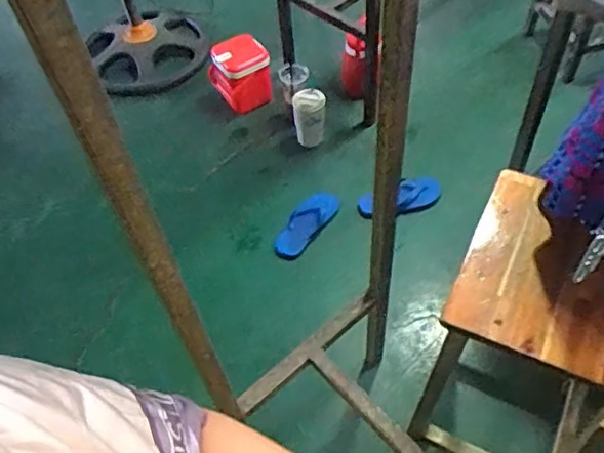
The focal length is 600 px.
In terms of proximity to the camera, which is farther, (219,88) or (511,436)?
(219,88)

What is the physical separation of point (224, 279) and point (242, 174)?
0.398 m

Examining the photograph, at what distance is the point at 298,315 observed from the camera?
144.1cm

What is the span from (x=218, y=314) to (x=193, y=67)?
966 mm

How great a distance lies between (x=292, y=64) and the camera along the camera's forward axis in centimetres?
176.8

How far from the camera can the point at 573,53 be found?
120.0cm

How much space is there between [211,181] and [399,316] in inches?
28.55

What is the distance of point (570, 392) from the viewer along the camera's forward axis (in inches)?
48.67

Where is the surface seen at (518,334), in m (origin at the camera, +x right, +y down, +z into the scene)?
(0.287, 0.144, 0.799)

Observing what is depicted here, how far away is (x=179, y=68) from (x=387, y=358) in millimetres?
1260

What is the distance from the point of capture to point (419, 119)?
200.6 cm

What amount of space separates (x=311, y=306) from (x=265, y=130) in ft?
2.298

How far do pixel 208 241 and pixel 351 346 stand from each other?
579 millimetres

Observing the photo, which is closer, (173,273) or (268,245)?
(173,273)

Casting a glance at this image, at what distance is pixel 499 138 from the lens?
6.194 feet

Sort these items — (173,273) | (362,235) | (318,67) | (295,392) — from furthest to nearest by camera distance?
(318,67) > (362,235) > (295,392) > (173,273)

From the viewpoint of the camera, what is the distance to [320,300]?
1456 mm

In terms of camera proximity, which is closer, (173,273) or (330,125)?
(173,273)

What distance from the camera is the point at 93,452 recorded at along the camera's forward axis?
26.7cm

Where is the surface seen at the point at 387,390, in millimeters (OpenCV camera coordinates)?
(195, 378, 1383)

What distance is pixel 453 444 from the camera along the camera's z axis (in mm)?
1188

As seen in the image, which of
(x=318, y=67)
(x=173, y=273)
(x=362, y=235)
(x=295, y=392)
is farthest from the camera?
(x=318, y=67)

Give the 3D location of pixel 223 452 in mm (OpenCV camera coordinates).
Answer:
(-50, 142, 379)
